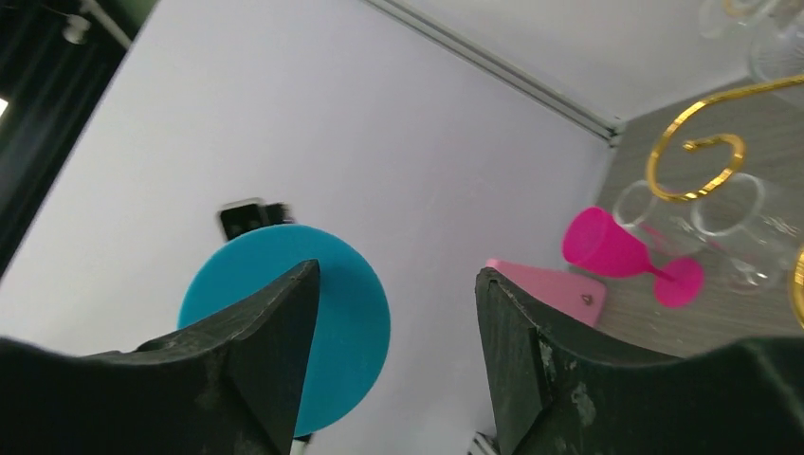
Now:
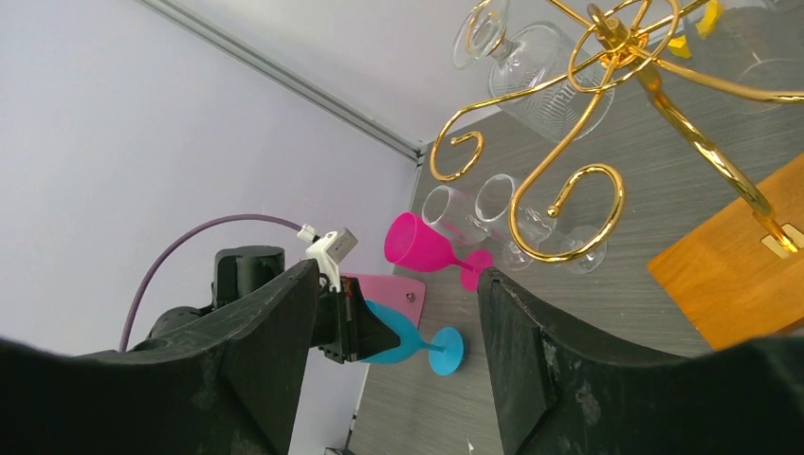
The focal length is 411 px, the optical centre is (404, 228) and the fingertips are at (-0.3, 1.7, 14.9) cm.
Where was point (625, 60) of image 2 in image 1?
out of view
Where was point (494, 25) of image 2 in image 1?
out of view
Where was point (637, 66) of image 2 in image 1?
out of view
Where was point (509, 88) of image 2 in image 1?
[792, 60]
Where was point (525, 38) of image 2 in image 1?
out of view
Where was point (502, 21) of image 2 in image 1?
out of view
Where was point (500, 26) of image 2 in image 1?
out of view
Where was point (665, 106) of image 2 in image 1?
out of view
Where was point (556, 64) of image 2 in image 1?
out of view
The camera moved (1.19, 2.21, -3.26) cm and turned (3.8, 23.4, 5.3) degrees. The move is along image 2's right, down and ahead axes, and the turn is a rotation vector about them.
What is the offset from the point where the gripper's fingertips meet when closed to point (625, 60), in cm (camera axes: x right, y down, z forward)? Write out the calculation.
Match in image 1: out of view, so can't triangulate
Estimated depth ≈ 20.6 cm
Right of the camera = (x − centre x) × depth ÷ focal length = (625 − 404) × 20.6 ÷ 411 = 11.1 cm
Down from the camera = (y − centre y) × depth ÷ focal length = (60 − 228) × 20.6 ÷ 411 = -8.4 cm
Offset = (right, down, depth) − fingertips = (11.1, -8.4, 20.6) − (-0.3, 1.7, 14.9) = (11.4, -10.1, 5.7) cm
Between the fingers? no
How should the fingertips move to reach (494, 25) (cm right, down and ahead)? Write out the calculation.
Match in image 1: out of view, so can't triangulate
Estimated depth ≈ 27.7 cm
Right of the camera = (x − centre x) × depth ÷ focal length = (494 − 404) × 27.7 ÷ 411 = 6.1 cm
Down from the camera = (y − centre y) × depth ÷ focal length = (25 − 228) × 27.7 ÷ 411 = -13.7 cm
Offset = (right, down, depth) − fingertips = (6.1, -13.7, 27.7) − (-0.3, 1.7, 14.9) = (6.4, -15.4, 12.8) cm
Between the fingers? no
